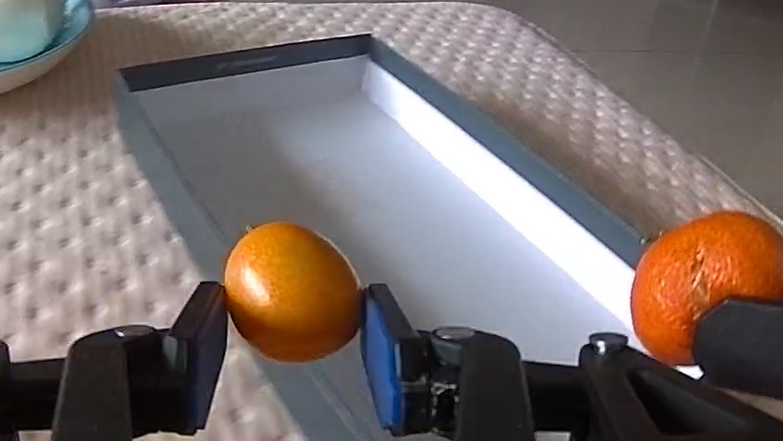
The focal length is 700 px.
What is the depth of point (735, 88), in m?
1.928
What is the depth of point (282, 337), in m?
0.146
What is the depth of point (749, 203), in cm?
40.0
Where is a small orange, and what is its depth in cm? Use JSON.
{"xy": [294, 295], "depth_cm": 14.5}
